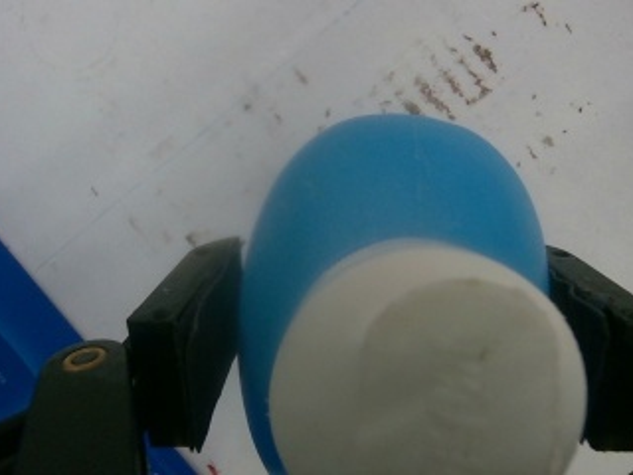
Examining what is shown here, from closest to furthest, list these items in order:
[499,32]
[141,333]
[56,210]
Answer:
[141,333] → [499,32] → [56,210]

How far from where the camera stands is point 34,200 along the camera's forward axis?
23.5cm

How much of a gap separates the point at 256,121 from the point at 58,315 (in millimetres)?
150

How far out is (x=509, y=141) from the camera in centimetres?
22.0

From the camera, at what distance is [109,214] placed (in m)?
0.234

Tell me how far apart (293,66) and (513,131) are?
11.9 centimetres

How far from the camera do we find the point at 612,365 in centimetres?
6.9

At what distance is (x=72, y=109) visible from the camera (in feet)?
0.752

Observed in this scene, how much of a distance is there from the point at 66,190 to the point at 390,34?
0.622ft

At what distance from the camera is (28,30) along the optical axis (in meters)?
0.226

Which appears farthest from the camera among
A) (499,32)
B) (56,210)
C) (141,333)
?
(56,210)

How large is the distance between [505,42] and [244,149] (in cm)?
14.5

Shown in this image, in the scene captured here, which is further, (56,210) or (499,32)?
(56,210)

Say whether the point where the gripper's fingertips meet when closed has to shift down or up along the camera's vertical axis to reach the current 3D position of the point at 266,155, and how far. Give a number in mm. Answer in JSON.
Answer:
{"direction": "up", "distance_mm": 51}

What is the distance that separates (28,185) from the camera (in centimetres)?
23.4

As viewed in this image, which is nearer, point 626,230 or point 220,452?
point 626,230

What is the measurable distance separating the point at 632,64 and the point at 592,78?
0.021 metres

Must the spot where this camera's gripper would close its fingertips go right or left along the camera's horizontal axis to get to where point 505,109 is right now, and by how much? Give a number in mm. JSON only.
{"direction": "right", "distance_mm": 84}

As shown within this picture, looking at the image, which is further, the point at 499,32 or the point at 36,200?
the point at 36,200

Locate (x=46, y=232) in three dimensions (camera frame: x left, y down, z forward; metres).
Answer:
(0.146, -0.003, 0.236)

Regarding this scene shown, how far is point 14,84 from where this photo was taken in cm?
22.9

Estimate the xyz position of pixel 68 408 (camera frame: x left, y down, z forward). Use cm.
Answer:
(3.2, 2.2, 5.7)

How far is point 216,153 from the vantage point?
22.8 cm

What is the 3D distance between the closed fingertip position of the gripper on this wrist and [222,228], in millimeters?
135

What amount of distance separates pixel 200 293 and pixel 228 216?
15.5 cm

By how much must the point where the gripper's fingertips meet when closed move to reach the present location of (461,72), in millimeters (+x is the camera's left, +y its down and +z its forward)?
(-61, -92, 104)

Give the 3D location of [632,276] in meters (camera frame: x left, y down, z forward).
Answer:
(-0.171, 0.021, 0.224)
